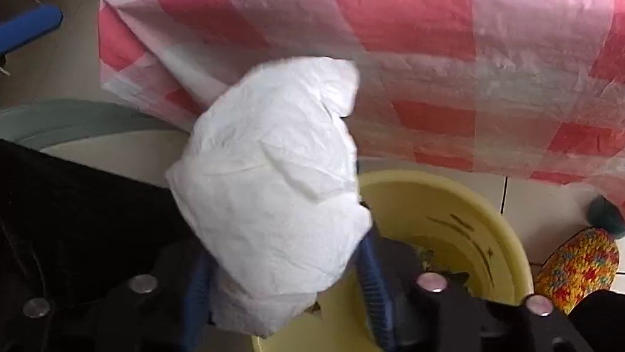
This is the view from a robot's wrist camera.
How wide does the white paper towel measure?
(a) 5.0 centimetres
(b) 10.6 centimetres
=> a
